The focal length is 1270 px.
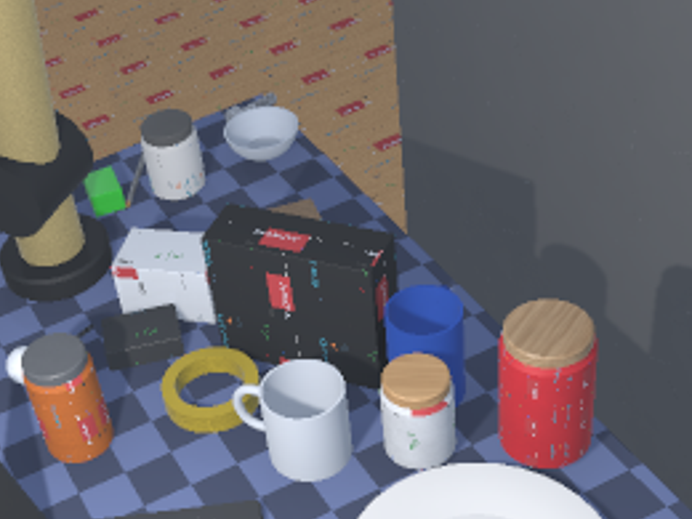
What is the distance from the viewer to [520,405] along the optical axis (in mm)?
1205

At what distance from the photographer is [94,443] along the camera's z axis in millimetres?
1289

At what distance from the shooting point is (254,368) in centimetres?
135.7

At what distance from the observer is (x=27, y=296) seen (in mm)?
1505

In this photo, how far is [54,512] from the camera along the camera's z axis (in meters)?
1.255

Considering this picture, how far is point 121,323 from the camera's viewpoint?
142.4 centimetres

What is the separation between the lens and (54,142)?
1424mm

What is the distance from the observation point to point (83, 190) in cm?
167.7
